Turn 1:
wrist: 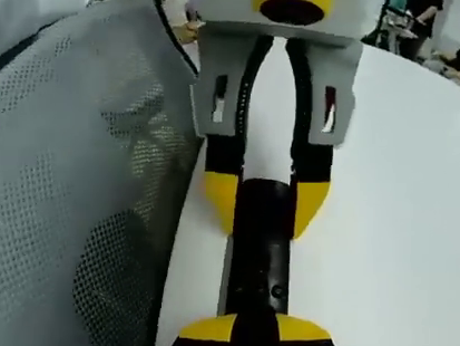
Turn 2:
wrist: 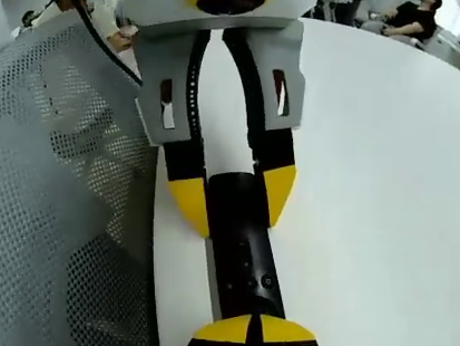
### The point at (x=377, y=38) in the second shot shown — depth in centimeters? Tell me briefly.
Approximately 55.7 cm.

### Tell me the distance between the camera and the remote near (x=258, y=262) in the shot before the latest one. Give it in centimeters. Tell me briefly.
14.5 cm or so.

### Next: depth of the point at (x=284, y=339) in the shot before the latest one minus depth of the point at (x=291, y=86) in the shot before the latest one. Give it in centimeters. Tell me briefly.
About -23.9 cm.

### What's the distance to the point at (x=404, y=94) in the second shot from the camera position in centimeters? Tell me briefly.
The depth is 32.0 cm.

